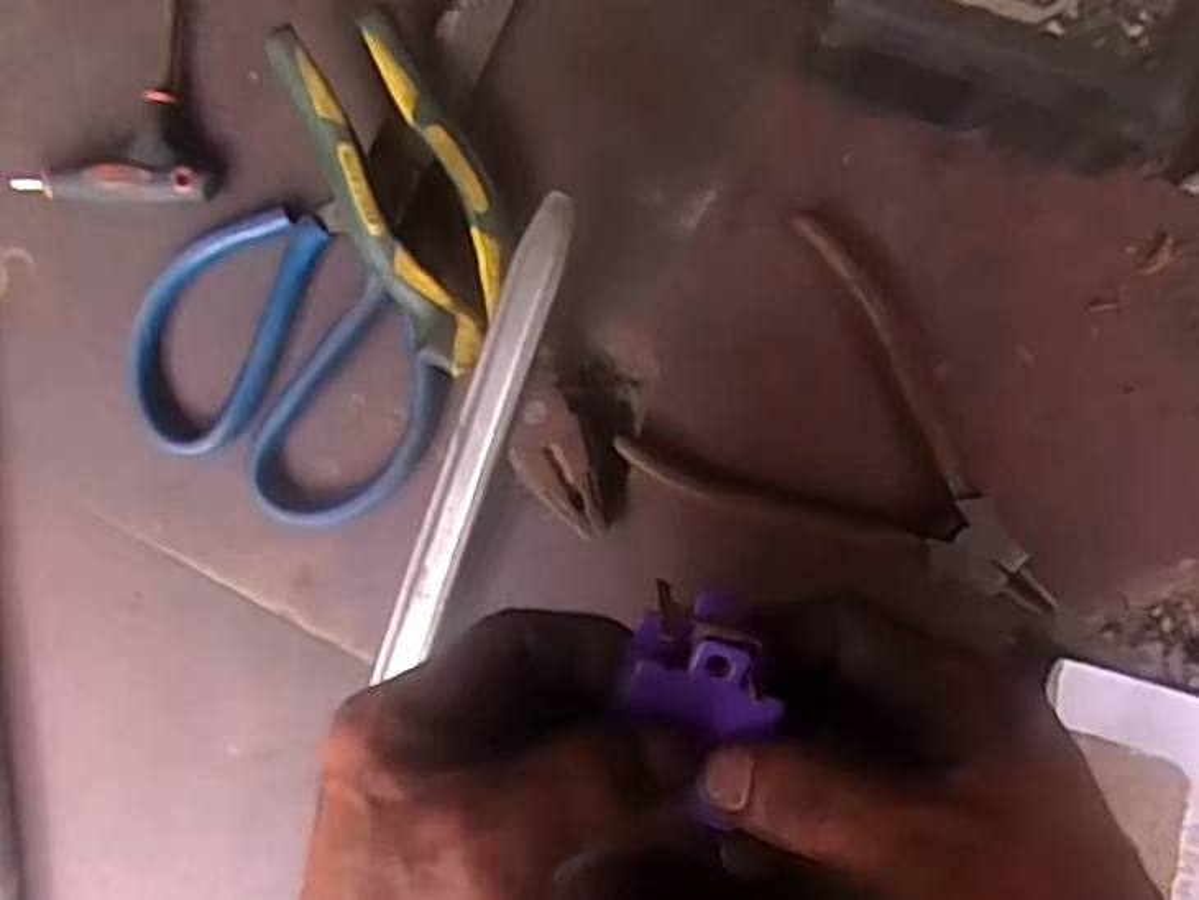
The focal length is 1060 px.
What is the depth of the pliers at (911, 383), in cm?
36.5
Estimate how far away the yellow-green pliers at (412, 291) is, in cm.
37.7
